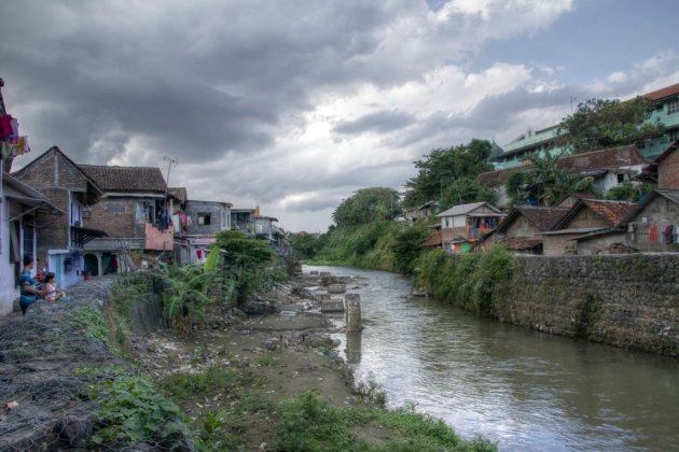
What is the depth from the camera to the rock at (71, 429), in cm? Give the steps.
Edge pixels: (54, 430), (93, 430)
Physical span across the line of sight ~ 31.5 cm
Apparent span = 93 - 54 = 39 px
Focal length ~ 480 px
Distance from the camera = focal length * physical span / apparent span = 480 * 31.5 / 39 = 387.7 cm
